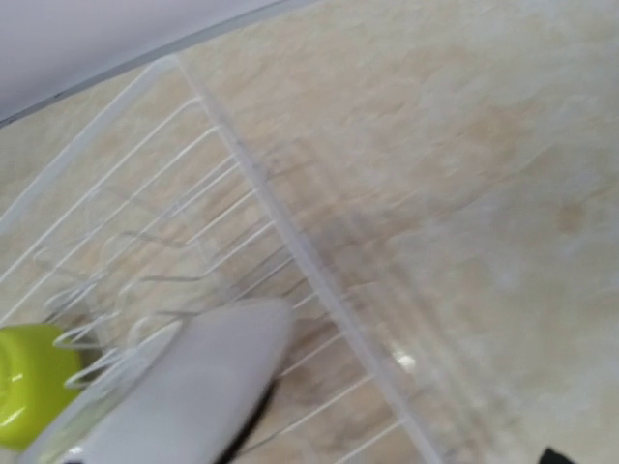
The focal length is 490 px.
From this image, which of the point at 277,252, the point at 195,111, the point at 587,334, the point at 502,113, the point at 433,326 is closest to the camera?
the point at 587,334

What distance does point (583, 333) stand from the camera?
0.242 metres

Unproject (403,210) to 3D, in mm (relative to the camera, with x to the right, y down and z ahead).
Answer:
(64, -14, 314)

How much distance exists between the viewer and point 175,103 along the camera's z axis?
45.3 centimetres

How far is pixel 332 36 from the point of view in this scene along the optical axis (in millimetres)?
396

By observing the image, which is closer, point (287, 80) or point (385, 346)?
point (385, 346)

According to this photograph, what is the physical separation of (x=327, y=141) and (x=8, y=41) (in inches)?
16.88

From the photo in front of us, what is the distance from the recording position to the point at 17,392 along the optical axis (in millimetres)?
311

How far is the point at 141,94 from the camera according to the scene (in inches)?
19.08

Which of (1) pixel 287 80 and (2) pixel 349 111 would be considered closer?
(2) pixel 349 111

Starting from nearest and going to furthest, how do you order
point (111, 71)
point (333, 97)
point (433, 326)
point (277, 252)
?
point (433, 326) < point (277, 252) < point (333, 97) < point (111, 71)

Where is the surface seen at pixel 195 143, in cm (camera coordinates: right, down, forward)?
(-9.5, -7.7, 42.1)

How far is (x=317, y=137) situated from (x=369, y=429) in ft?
0.683

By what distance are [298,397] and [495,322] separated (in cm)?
12.9

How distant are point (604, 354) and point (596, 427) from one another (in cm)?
3.9

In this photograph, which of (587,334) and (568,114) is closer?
(587,334)

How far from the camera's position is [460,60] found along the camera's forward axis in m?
0.334

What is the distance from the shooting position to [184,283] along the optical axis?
1.221ft

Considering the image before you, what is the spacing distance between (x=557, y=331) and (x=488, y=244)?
64mm

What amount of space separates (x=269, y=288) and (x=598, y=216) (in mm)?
214

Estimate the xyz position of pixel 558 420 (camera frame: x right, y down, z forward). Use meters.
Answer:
(0.133, 0.099, 0.232)

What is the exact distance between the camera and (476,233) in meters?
0.288

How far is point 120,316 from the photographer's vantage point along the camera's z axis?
39.0 cm
